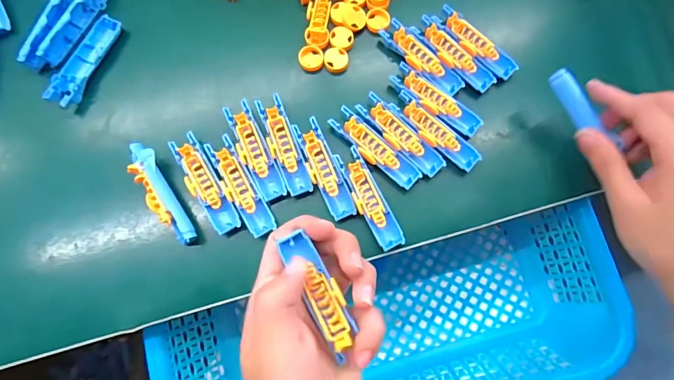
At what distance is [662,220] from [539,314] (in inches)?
6.80

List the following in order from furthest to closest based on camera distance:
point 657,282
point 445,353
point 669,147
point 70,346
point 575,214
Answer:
1. point 445,353
2. point 575,214
3. point 70,346
4. point 657,282
5. point 669,147

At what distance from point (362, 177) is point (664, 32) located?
293mm

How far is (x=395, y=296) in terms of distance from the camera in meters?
0.384

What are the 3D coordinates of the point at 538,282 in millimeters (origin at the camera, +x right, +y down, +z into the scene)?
(194, 88, 372)

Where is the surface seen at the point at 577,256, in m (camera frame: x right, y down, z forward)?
(0.206, 0.057, 0.326)

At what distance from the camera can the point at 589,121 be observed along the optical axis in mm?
252

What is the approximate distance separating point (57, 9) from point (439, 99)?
0.302 metres

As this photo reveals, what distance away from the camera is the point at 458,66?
29.6cm

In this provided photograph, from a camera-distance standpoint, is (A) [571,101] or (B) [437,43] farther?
(B) [437,43]

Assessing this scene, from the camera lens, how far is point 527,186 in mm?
290

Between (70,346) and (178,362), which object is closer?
(70,346)

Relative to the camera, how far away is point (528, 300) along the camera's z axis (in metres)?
0.375

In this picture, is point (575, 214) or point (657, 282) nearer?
point (657, 282)

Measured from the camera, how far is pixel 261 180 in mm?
288

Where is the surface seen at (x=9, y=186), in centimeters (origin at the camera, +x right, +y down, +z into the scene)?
(-23.1, -0.3, 30.4)

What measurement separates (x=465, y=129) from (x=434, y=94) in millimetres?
35

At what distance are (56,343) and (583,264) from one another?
396 mm

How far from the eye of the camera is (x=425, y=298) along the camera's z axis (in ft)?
1.256

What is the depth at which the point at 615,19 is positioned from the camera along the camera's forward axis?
32.0 centimetres

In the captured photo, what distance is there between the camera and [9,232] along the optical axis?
0.983ft

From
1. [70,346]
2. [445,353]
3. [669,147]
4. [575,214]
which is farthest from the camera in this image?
[445,353]

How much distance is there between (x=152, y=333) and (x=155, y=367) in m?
0.024
